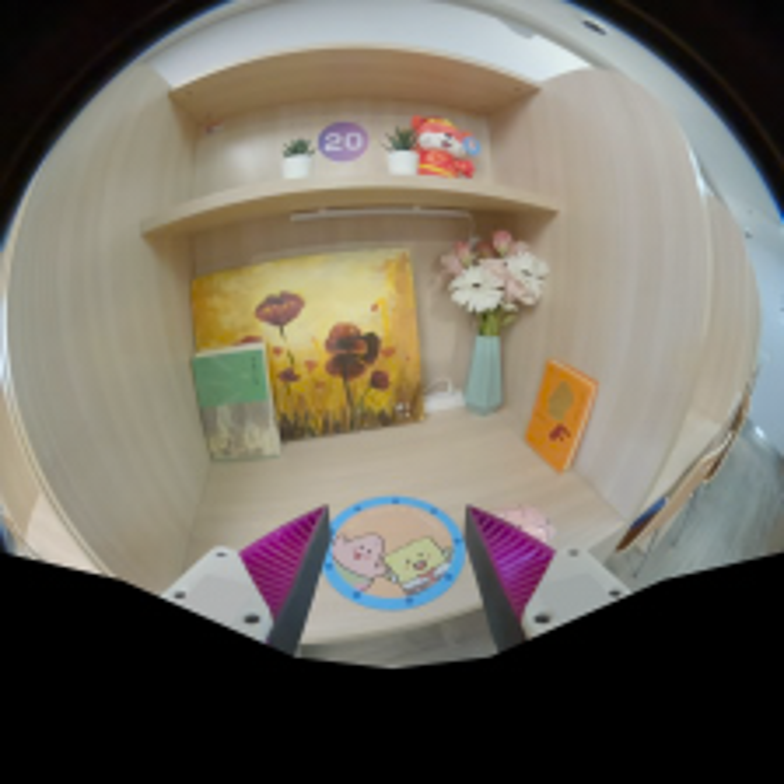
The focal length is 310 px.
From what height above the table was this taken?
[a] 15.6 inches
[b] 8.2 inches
a
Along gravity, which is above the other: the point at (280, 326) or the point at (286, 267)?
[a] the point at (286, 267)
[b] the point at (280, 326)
a
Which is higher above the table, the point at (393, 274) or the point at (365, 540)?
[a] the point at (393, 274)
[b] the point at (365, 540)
a
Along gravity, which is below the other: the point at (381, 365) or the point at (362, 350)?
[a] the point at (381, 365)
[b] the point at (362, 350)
a
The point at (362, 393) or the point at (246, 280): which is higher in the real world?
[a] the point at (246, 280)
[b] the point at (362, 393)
a
